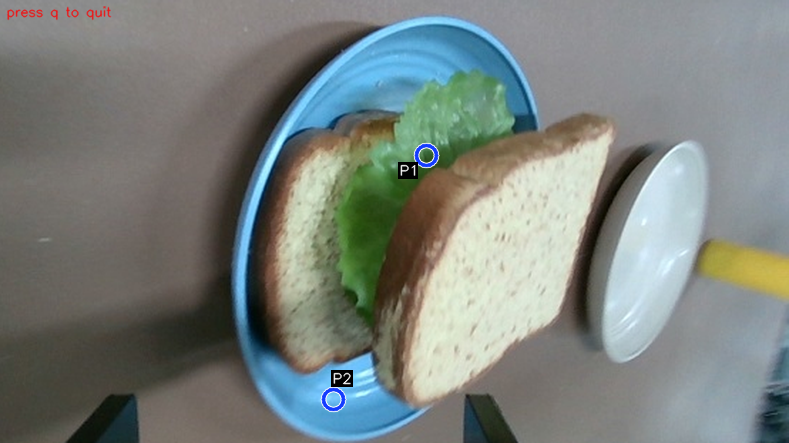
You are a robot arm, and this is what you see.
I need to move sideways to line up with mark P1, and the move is 4.6 cm to the right.
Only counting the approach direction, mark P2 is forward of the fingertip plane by 9.8 cm.
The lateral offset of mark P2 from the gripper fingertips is 0.8 cm to the right.
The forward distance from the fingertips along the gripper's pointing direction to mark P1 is 6.6 cm.
